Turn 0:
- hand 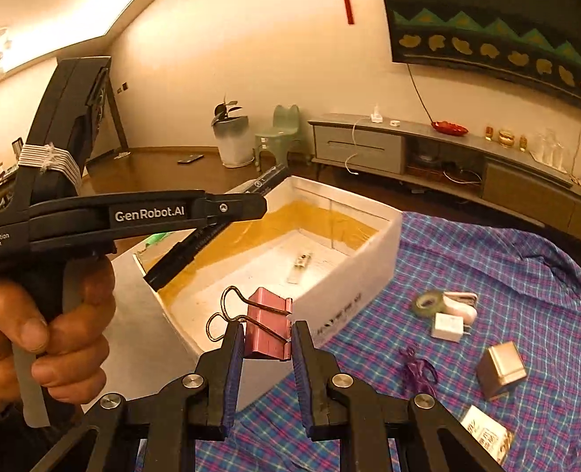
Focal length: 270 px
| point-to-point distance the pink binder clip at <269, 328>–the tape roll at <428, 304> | 320 mm |
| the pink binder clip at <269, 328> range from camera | 117 mm |
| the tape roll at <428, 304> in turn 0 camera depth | 351 mm |
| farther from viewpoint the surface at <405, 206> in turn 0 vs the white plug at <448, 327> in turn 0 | the surface at <405, 206> in turn 0 |
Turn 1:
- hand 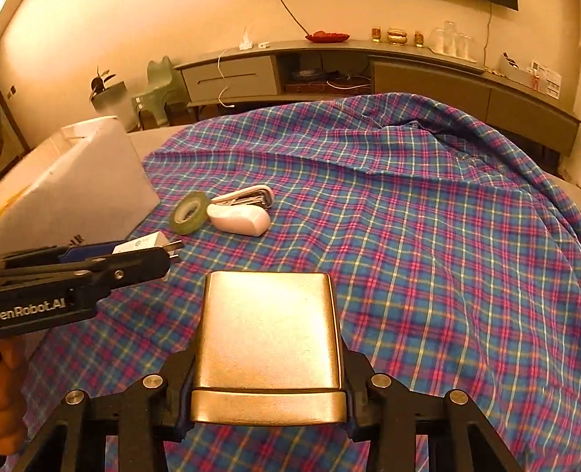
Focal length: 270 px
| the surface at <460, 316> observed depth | 152 mm |
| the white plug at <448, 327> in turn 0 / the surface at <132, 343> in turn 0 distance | 457 mm |
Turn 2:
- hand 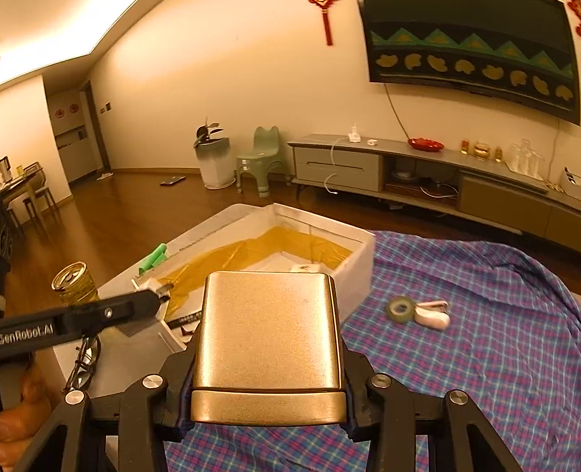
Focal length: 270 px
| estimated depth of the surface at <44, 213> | 2907 mm |
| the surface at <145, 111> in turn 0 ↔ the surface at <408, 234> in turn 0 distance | 4384 mm |
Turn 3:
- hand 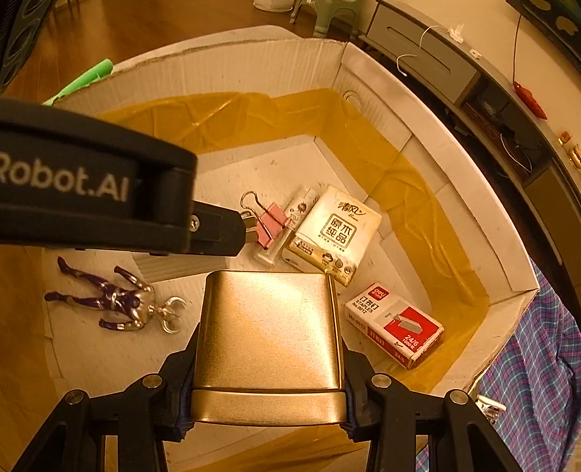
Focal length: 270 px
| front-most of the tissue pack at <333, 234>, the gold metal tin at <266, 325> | the gold metal tin |
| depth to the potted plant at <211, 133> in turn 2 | 2338 mm |
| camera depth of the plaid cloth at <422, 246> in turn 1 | 209 mm |
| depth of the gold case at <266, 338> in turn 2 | 77 mm |
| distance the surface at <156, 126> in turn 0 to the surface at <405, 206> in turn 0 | 3682 mm |
